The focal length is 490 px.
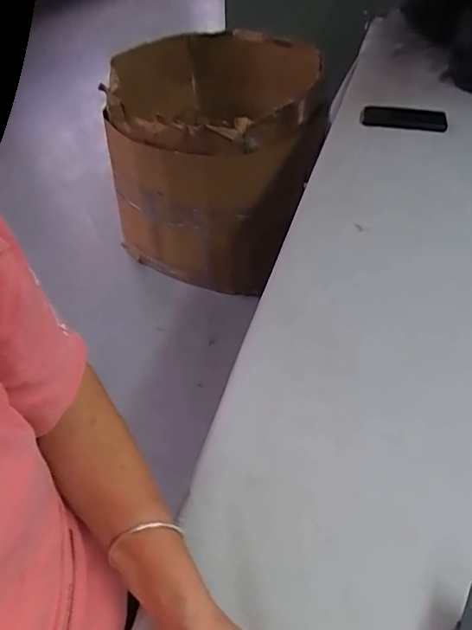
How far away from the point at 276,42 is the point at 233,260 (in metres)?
0.79

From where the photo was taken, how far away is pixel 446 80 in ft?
3.79

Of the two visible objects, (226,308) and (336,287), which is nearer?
(336,287)

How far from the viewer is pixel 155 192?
62.47 inches

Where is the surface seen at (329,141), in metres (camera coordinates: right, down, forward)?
(0.221, -0.409, 1.159)

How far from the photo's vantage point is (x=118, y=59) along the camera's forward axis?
4.764 ft

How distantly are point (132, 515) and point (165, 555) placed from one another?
1.46 inches

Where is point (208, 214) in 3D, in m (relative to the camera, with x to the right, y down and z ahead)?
(-0.087, -0.323, 1.578)

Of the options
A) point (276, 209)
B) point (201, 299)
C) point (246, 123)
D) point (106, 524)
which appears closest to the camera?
point (106, 524)

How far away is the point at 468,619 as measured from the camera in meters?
0.34

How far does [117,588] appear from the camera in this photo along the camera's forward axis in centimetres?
38.6

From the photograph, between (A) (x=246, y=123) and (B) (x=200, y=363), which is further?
(B) (x=200, y=363)

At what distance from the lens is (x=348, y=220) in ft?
2.49

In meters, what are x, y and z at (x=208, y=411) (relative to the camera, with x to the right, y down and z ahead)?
(-0.079, 0.280, 1.430)

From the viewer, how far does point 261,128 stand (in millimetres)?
1396

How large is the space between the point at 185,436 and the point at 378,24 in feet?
4.45

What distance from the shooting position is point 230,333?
1.48m

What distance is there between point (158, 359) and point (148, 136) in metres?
0.67

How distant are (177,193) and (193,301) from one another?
0.35 metres

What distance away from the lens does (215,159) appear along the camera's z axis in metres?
1.48

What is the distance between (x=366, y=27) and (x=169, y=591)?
1.66 m

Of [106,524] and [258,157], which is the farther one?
[258,157]

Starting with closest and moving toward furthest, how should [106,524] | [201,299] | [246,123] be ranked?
[106,524], [246,123], [201,299]
